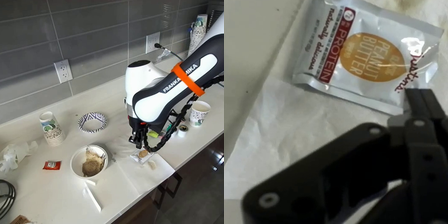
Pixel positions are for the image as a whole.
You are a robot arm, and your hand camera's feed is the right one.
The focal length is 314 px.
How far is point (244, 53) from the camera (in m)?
0.216
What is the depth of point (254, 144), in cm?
23.4
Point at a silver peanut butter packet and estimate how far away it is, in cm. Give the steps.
Location: (369, 56)
Edge pixels: (304, 30), (433, 74)
Apparent size = sqrt((433 - 304)^2 + (74 - 30)^2) = 136 px
Actual size ≈ 9.6 cm
Distance = focal length * actual size / apparent size = 314 * 9.6 / 136 = 22.2 cm
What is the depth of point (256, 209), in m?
0.083
